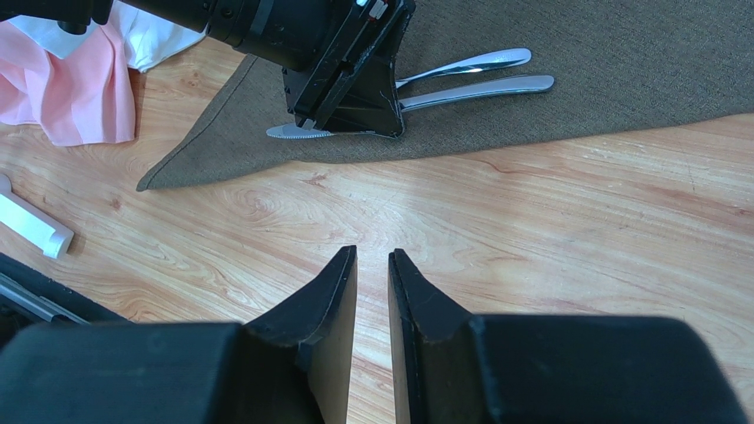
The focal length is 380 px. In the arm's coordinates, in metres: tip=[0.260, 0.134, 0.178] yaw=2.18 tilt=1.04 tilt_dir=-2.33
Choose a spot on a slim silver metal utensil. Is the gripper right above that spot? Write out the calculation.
Slim silver metal utensil: pixel (509, 58)
Spot straight below the gripper: (441, 256)
Gap right in the picture ≈ 0.059 m
Gap up in the picture ≈ 0.151 m
Picture right, in the arm's axes = (cos(yaw), sin(yaw)) = (cos(2.18), sin(2.18)) = (-0.572, 0.820)
Picture up, in the arm's axes = (-sin(yaw), cos(yaw)) = (-0.820, -0.572)
Move = gap right × picture right + gap up × picture up = 0.059 × (-0.572, 0.820) + 0.151 × (-0.820, -0.572) = (-0.158, -0.038) m
Goal = tip + move = (0.260, 0.134) + (-0.158, -0.038) = (0.102, 0.096) m
Distance to move = √((-0.158)² + (-0.038)²) = 0.163 m
Lined up (within 0.02 m)? 0.163 ≥ 0.02, so no
